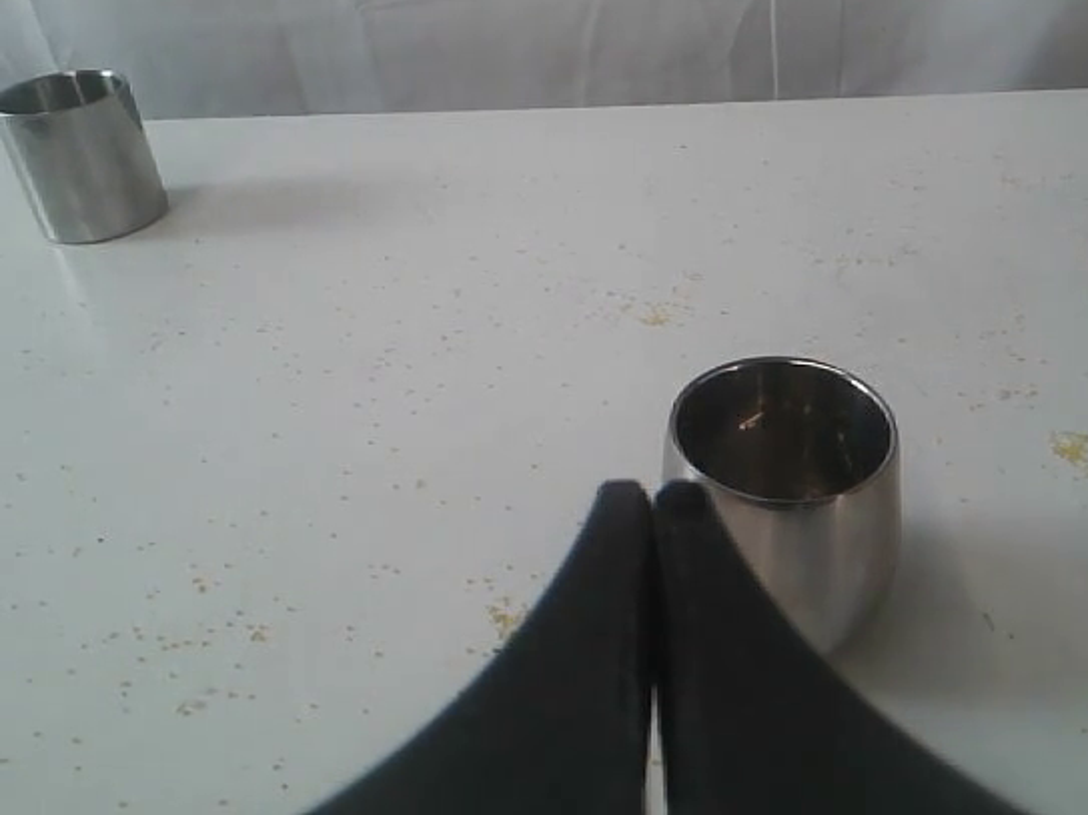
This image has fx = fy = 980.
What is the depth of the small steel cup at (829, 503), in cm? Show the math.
Physical size ≈ 8.4 cm
Edges: (714, 370), (893, 576)
Size in pixels = √((893 − 714)² + (576 − 370)²) = 273 px
Depth = focal length × physical size ÷ size in pixels = 980 × 8.4 ÷ 273 = 30.2 cm
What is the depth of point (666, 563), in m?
0.095
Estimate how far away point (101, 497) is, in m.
0.382
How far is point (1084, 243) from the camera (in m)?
0.521
